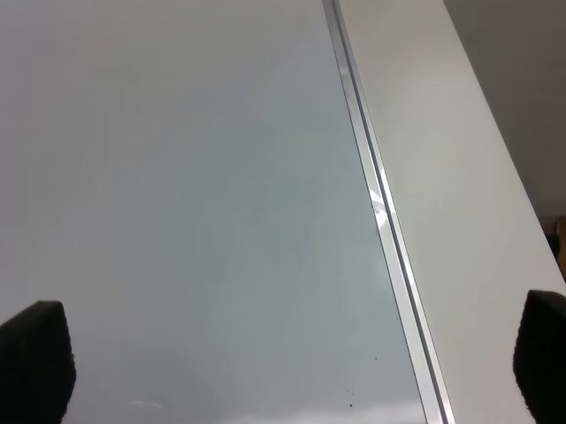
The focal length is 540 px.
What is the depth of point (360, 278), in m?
0.404
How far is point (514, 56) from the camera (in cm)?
78.7
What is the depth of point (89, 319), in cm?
37.7
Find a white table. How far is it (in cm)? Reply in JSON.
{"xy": [460, 177], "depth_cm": 46.1}
